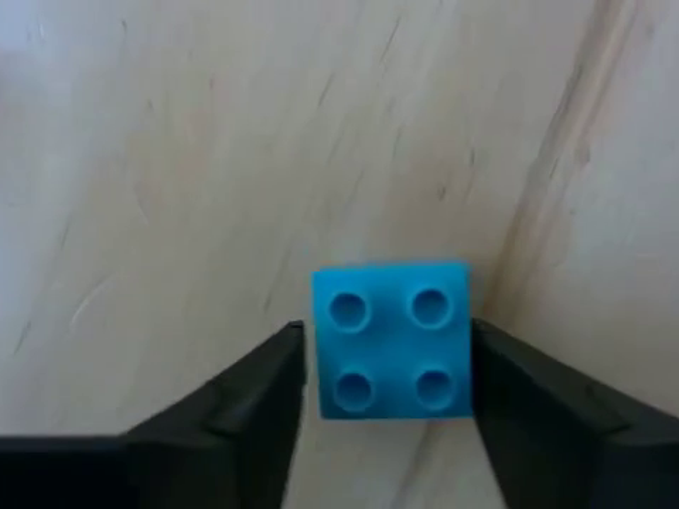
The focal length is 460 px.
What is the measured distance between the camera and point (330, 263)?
0.108 meters

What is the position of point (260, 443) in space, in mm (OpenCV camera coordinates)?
(-12, 29, 70)

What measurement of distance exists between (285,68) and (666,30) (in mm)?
83

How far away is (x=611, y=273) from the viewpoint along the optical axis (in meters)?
0.100

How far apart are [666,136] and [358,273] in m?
0.074

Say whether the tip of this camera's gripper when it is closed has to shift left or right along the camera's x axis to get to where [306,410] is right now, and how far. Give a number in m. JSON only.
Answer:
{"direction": "left", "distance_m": 0.020}

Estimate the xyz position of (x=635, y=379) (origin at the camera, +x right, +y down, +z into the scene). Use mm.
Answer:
(67, 28, 101)

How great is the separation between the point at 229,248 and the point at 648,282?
0.096 m

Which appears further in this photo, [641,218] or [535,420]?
[641,218]

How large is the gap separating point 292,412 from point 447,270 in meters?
0.040

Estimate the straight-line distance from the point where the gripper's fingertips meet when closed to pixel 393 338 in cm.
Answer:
2.4

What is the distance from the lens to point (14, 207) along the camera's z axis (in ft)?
0.383

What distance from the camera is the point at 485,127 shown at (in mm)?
102

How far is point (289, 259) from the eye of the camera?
10.9 cm

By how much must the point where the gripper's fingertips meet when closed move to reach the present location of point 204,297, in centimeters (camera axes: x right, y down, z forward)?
(-4.5, -1.0, 0.3)

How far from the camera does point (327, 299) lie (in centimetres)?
8.7

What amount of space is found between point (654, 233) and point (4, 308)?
0.520 feet

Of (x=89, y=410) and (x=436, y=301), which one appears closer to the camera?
(x=436, y=301)

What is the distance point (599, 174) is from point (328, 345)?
7.0 cm

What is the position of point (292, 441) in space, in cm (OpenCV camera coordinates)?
(-0.9, 3.7, 9.0)

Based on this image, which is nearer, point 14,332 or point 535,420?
point 535,420

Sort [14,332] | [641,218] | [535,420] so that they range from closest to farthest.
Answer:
[535,420] → [641,218] → [14,332]

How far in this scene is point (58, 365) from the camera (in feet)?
0.388

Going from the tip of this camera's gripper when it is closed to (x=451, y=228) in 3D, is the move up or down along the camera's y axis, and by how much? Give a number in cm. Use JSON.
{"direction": "up", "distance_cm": 2.6}

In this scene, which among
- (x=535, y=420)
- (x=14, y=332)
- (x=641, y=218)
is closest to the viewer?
(x=535, y=420)

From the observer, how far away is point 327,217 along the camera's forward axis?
4.23 inches

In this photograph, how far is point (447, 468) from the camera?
0.108m
